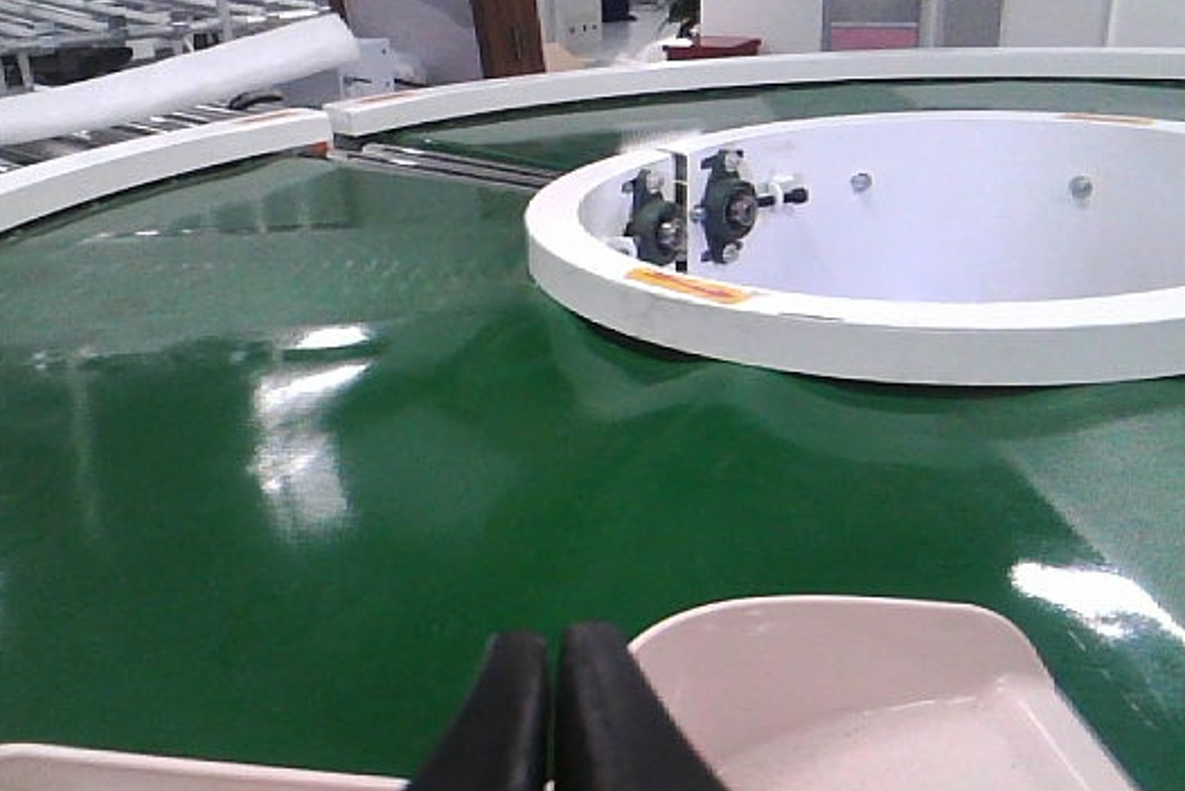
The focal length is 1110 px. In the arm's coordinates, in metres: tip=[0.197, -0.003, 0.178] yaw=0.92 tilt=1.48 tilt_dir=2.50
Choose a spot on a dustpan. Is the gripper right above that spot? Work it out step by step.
Dustpan: at (918, 767)
Spot straight below the gripper: below the picture
Offset right in the picture ~ 0.097 m
Offset up in the picture ~ 0.149 m
Picture right, in the arm's axes = (cos(yaw), sin(yaw)) = (cos(0.92), sin(0.92)) = (0.606, 0.796)
Picture up, in the arm's axes = (-sin(yaw), cos(yaw)) = (-0.796, 0.606)
Move = offset right * picture right + offset up * picture up = 0.097 * (0.606, 0.796) + 0.149 * (-0.796, 0.606) = (-0.060, 0.168) m
New position = tip + move = (0.197, -0.003) + (-0.060, 0.168) = (0.137, 0.165) m
Length of the move = sqrt((-0.060)**2 + 0.168**2) = 0.178 m
Lined up (within 0.02 m)? 0.178 >= 0.02, so no
